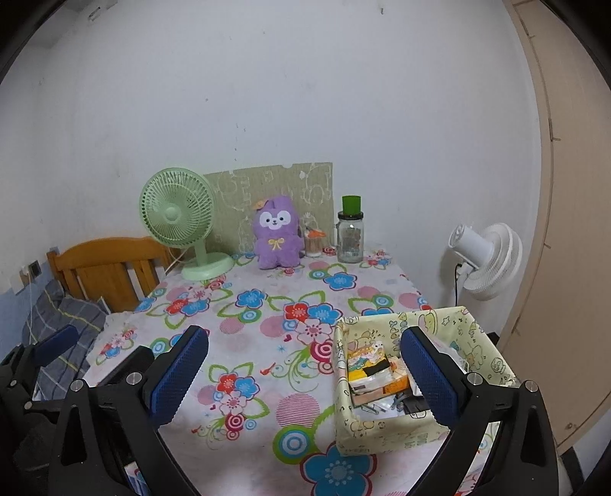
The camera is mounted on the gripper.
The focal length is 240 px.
In this picture, how far from the camera is the fabric box at column 492, row 350? Answer in meters. Answer in a sentence.
Answer: It's about 0.199 m away.
depth from camera for the purple plush at column 273, row 238
Answer in meters. Answer in a sentence.
Answer: It's 0.654 m away.
Is the board at column 233, row 194 at less than 2 m from the camera?
Answer: Yes
How much further away from here is the spot at column 460, row 206 than the spot at column 462, row 314? Answer in meters. Answer in a sentence.
Answer: My estimate is 0.469 m.
For this image, is the camera closer to the spot at column 471, row 268 or not, when compared with the spot at column 447, row 300?
Answer: Yes
Guess how far the spot at column 102, row 290 is from the lens. Answer in meters. Tell me briefly.
Answer: About 0.805 m.
Is the spot at column 500, row 198 less than 0.49 m away from where the picture was taken?
Answer: No
Estimate the camera's range to the spot at column 317, row 84. Answer in meters. Tell me briefly.
Answer: Roughly 0.583 m from the viewpoint.
